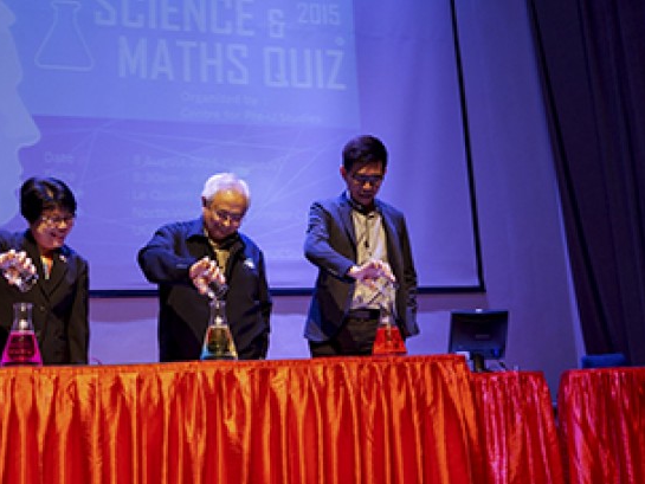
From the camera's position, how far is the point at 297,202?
4.46 m

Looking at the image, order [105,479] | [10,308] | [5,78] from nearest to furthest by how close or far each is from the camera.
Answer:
[105,479] < [10,308] < [5,78]

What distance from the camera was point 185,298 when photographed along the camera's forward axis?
288 centimetres

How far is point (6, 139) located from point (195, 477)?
2.68m

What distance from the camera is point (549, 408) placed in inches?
107

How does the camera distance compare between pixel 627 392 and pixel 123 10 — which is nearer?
pixel 627 392

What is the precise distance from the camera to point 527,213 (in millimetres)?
5103

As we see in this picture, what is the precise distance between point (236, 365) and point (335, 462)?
0.36 m

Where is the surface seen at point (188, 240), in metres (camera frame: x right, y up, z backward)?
(-0.50, 0.00, -2.96)

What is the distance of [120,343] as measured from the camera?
414 cm

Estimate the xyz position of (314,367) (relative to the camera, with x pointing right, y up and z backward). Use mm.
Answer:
(-22, -332, -2104)

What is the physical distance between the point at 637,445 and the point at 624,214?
2.28 meters

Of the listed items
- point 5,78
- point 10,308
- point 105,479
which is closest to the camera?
point 105,479

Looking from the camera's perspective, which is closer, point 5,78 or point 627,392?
point 627,392

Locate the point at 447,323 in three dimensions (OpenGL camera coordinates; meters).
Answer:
(0.74, -0.49, -4.75)

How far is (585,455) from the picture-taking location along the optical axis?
268 cm

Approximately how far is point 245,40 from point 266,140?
0.58 metres

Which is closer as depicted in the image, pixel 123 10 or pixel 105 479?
pixel 105 479

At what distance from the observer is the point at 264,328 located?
9.66 feet

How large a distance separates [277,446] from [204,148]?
2.56 metres

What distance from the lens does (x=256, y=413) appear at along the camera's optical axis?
2040 millimetres

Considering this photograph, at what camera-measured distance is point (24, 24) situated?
4.12 meters

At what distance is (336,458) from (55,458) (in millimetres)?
702
